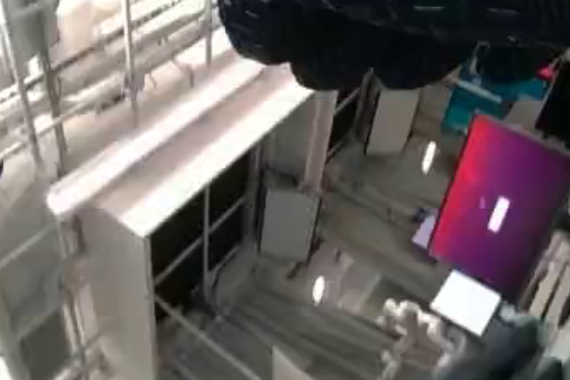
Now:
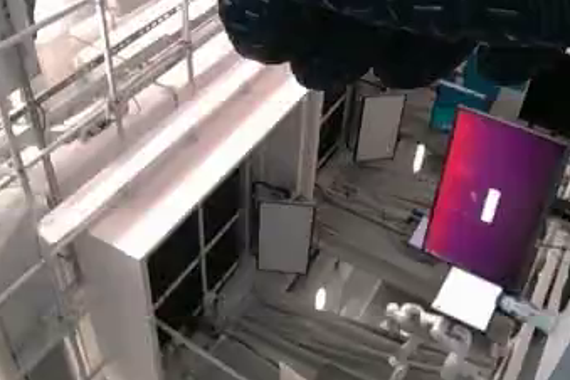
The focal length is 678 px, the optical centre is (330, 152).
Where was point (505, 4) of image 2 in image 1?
on the gripper
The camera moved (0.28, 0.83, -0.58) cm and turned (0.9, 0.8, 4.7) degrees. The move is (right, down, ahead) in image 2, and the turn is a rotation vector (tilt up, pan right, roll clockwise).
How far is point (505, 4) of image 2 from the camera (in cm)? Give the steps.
In image 1: it moves with the camera, so can't triangulate
Estimated depth ≈ 6.8 cm
